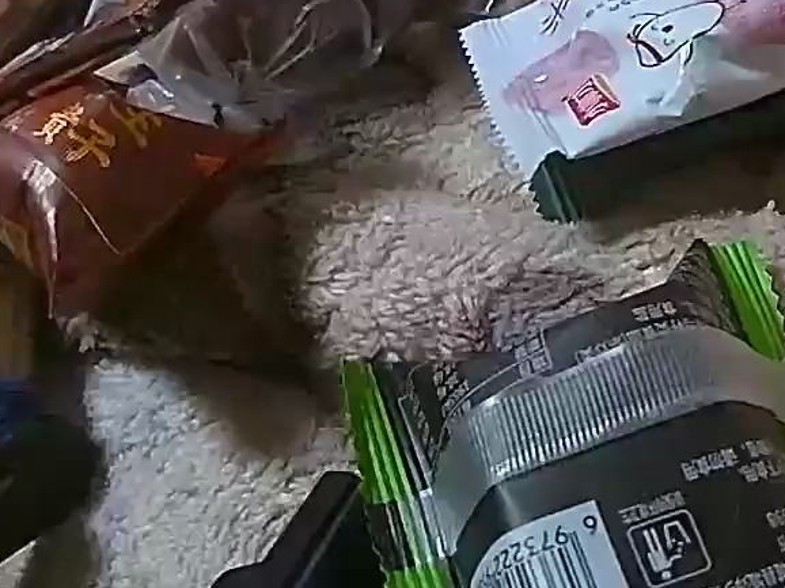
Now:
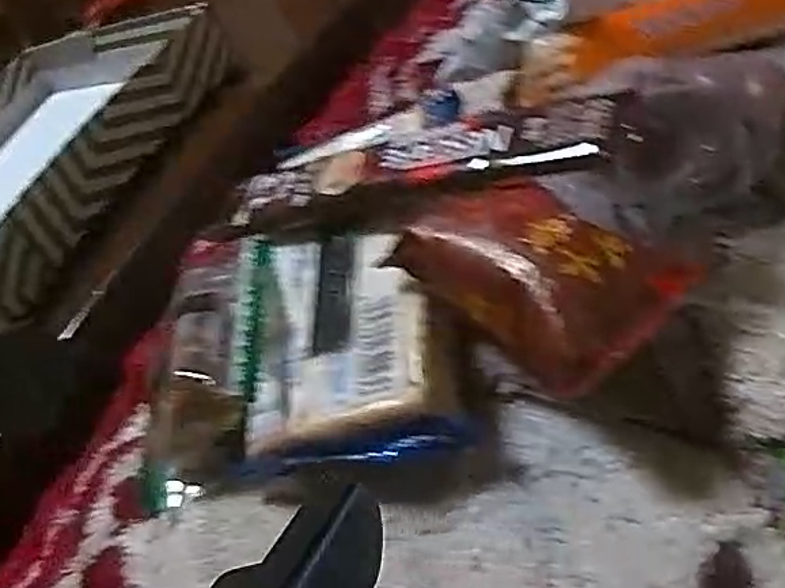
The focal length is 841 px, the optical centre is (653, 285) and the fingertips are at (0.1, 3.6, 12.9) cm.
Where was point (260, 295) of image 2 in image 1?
out of view
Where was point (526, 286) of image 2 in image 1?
[32, 188]
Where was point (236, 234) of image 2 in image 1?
out of view
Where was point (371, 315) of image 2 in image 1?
out of view
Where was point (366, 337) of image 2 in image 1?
out of view
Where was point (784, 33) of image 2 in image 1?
out of view
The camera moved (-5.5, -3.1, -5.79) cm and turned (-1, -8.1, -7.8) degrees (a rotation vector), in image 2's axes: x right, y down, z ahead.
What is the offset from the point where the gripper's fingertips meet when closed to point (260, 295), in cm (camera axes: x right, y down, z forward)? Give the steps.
In image 1: out of view, so can't triangulate
Estimated depth ≈ 21.9 cm
Right of the camera ≈ -11.1 cm
Down from the camera ≈ 0.3 cm
Offset = (right, down, depth) - fingertips = (-11.1, 0.3, 21.9) - (0.1, 3.6, 12.9) = (-11.2, -3.3, 9.0) cm
Between the fingers? no
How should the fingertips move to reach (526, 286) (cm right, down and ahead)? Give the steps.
In image 1: (32, 188)
Lens distortion: too large to triangulate
Estimated depth ≈ 17.9 cm
Right of the camera = (x - centre x) * depth / focal length = (526 - 653) * 17.9 / 841 = -2.7 cm
Down from the camera = (y - centre y) * depth / focal length = (286 - 285) * 17.9 / 841 = 0.0 cm
Offset = (right, down, depth) - fingertips = (-2.7, 0.0, 17.9) - (0.1, 3.6, 12.9) = (-2.8, -3.6, 5.0) cm
Between the fingers? no
